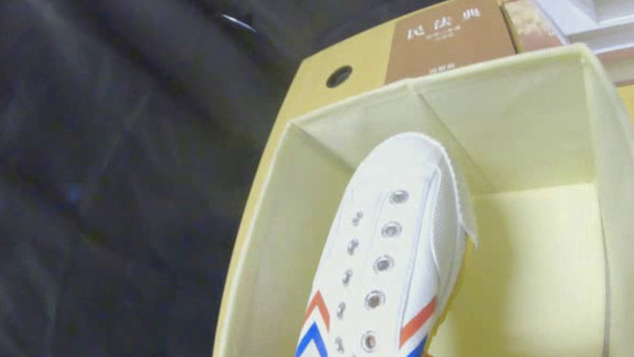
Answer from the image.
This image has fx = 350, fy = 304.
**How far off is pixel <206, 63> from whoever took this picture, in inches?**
Pixel <206, 63> sits about 30.0 in away.

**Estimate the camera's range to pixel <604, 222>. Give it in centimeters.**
About 17.9 cm.

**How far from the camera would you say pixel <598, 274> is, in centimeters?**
17.4 cm.

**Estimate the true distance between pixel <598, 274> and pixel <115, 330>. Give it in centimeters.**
That's roughly 73.5 cm.

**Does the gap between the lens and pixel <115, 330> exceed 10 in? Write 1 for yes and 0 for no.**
1

